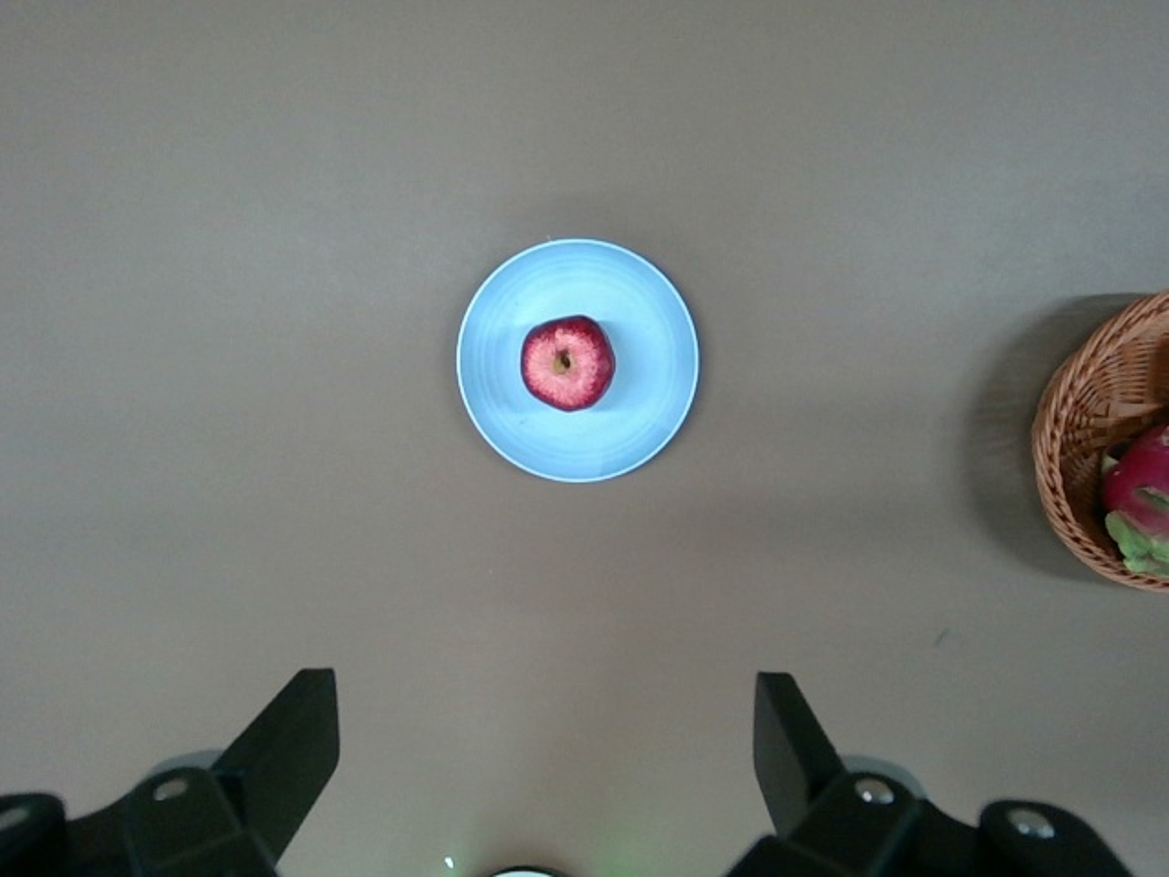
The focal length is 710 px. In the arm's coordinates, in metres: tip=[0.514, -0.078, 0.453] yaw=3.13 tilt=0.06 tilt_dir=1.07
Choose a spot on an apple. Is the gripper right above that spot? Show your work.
Apple: at (567, 357)
Going straight down, the gripper lands at: (592, 447)
Gap right in the image ≈ -0.016 m
Gap up in the image ≈ 0.077 m
Image right, in the arm's axes = (cos(yaw), sin(yaw)) = (cos(3.13), sin(3.13)) = (-1.000, 0.012)
Image up, in the arm's axes = (-sin(yaw), cos(yaw)) = (-0.012, -1.000)
Move = gap right × image right + gap up × image up = -0.016 × (-1.000, 0.012) + 0.077 × (-0.012, -1.000) = (0.015, -0.077) m
Target = tip + move = (0.514, -0.078) + (0.015, -0.077) = (0.529, -0.155) m
Length of the move = √(0.015² + (-0.077)²) = 0.078 m
Lined up (within 0.02 m)? 0.078 ≥ 0.02, so no
